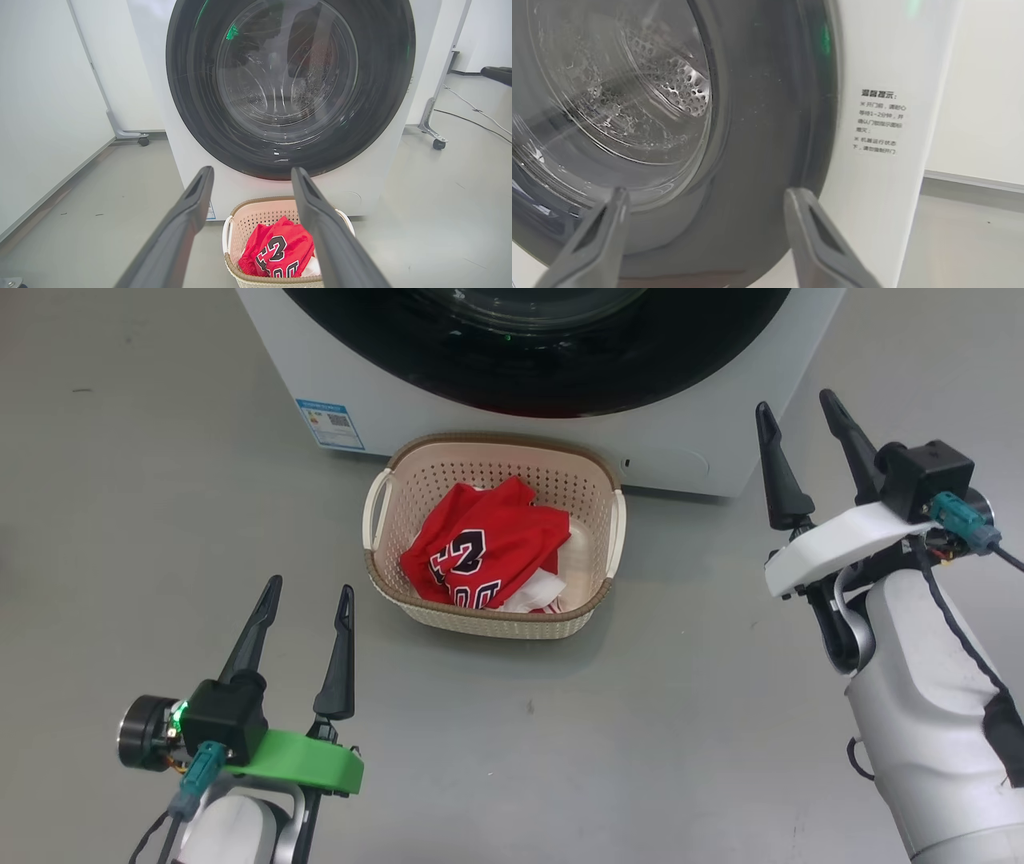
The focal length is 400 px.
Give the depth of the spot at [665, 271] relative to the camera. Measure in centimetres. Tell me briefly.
It's roughly 34.8 cm from the lens.
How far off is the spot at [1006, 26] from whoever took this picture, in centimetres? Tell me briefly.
Estimated at 81.7 cm.
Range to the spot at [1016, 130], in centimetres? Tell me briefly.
The depth is 86.8 cm.
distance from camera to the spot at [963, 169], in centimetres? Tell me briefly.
Around 92.9 cm.
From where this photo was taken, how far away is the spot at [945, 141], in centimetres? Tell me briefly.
It's 91.6 cm away.
